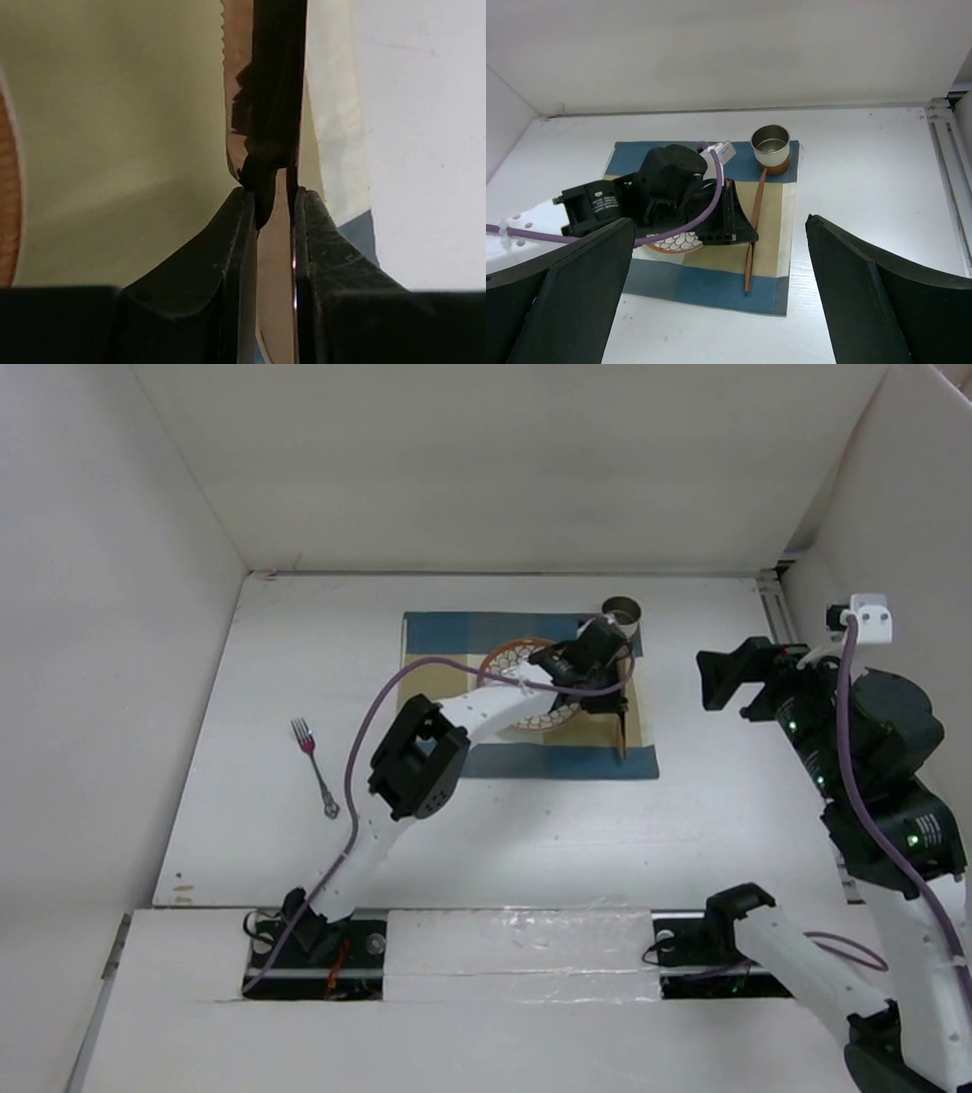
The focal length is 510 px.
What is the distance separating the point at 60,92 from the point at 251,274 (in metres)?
0.088

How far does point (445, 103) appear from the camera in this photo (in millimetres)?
225

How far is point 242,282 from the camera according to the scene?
82 millimetres

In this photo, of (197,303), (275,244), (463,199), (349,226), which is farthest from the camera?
(463,199)

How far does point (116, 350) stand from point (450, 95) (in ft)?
0.720

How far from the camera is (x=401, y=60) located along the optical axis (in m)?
0.203

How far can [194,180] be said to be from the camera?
177mm

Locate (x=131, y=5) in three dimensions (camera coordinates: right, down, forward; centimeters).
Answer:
(-3.2, -5.1, 14.7)

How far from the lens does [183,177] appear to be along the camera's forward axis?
0.574 ft

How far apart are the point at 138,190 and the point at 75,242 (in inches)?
0.96

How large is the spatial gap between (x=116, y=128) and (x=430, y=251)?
6.82 inches

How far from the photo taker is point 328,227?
109 mm

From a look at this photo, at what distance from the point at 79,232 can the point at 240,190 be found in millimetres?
57

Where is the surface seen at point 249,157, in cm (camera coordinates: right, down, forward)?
(0.2, -0.7, 13.8)

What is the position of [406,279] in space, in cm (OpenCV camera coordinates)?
(8.3, 5.0, 25.4)

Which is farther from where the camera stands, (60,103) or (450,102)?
(450,102)

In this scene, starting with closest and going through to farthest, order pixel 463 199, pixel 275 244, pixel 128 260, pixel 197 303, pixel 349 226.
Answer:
1. pixel 197 303
2. pixel 275 244
3. pixel 128 260
4. pixel 349 226
5. pixel 463 199

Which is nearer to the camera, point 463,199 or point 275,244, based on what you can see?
point 275,244

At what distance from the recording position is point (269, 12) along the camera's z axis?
4.45 inches

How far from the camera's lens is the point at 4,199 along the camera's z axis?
122mm

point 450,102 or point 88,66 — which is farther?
point 450,102

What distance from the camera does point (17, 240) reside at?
0.126 meters

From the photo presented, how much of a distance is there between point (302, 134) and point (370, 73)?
0.127 feet
